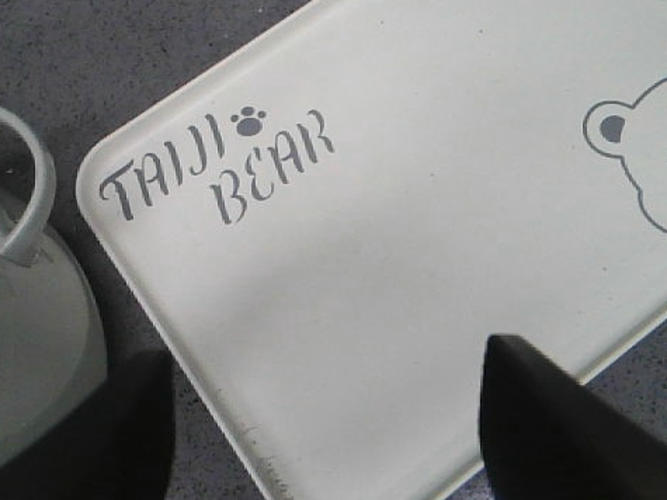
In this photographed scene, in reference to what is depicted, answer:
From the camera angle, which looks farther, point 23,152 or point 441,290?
point 23,152

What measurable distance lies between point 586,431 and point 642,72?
372 mm

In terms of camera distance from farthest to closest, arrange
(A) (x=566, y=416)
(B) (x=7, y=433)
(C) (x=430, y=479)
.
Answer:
1. (C) (x=430, y=479)
2. (B) (x=7, y=433)
3. (A) (x=566, y=416)

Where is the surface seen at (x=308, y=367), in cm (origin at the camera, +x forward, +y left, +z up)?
(37.0, 1.3, -6.2)

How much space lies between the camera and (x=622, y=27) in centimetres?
41.3

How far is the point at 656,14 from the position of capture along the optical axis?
414 millimetres

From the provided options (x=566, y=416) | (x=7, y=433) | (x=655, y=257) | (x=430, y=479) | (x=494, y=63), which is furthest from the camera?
(x=494, y=63)

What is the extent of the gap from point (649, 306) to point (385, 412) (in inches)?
5.81

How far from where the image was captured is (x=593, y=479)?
0.08m

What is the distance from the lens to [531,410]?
0.321 feet

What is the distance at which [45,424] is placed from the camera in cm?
28.8

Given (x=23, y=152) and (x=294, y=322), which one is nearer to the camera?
(x=294, y=322)

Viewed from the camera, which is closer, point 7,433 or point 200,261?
point 7,433

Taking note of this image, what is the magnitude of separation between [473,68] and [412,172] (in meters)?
0.08

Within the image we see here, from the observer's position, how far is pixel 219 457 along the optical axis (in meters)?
0.36

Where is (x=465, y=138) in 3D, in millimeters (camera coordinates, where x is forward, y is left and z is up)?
(401, -76, 65)

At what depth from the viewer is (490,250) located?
38.2cm

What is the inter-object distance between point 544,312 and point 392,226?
92 millimetres

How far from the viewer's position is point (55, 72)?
1.433 ft

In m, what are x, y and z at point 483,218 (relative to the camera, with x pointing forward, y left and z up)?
(0.387, -0.083, 0.018)

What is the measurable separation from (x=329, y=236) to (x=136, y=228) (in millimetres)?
111

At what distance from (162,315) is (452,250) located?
16.2 cm

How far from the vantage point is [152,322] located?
1.261ft
